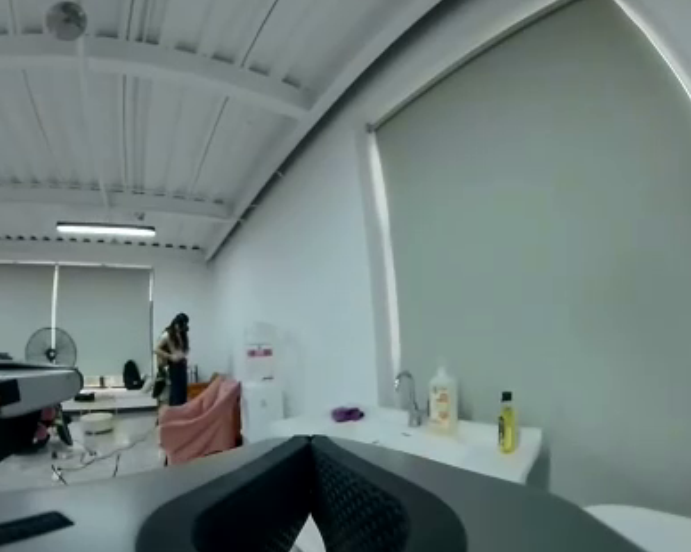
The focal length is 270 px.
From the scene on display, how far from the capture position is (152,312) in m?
3.597

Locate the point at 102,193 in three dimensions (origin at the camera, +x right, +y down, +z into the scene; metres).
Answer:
(-2.419, -0.905, 2.071)

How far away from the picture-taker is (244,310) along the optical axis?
2.840 meters

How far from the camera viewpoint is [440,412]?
945 millimetres

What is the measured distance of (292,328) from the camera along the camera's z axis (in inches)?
79.36

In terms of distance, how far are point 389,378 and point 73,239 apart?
4804 millimetres

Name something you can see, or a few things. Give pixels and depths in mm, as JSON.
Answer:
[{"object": "tap", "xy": [414, 417], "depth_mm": 1053}]

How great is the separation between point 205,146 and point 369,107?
1.426 meters

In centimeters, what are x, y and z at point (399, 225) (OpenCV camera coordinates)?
(30.9, -28.9, 152.2)

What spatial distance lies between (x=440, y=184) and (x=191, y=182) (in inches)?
96.11

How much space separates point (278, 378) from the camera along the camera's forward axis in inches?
77.76

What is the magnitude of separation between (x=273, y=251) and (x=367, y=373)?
1.475 metres

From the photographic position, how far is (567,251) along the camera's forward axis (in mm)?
881

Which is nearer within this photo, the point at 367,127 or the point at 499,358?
the point at 499,358

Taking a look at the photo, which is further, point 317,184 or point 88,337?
point 88,337

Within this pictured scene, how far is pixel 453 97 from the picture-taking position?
1.301 meters

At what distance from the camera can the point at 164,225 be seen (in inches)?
127.73

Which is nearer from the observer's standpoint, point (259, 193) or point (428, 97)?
point (428, 97)
